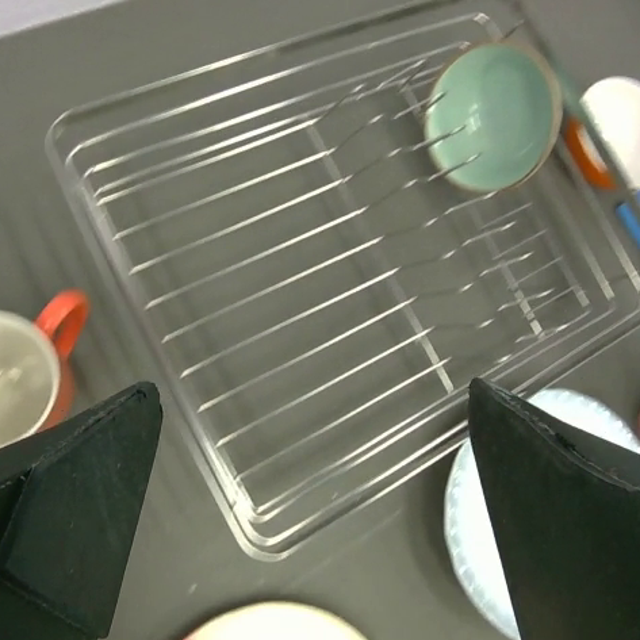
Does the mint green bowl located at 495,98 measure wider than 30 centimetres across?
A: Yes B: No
B
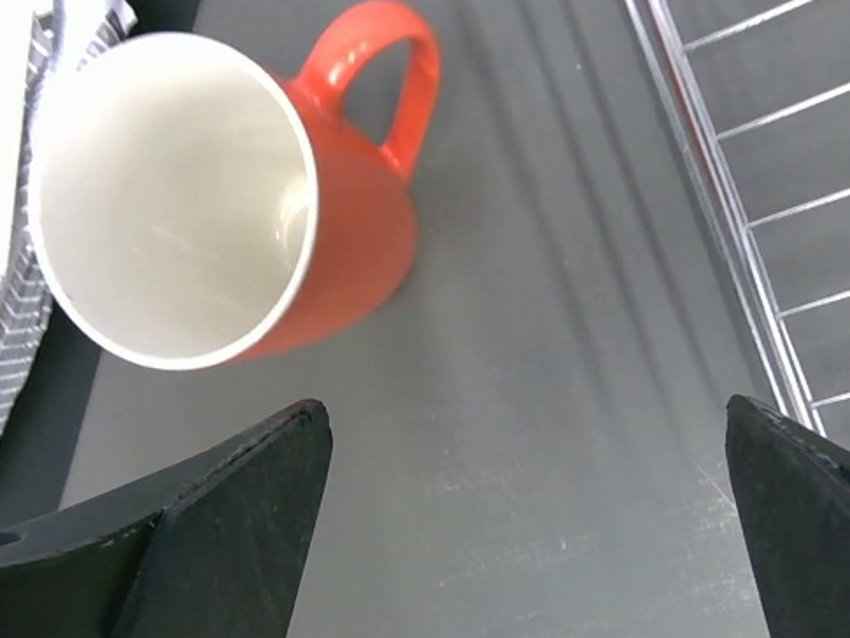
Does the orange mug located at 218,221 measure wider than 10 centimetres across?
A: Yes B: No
B
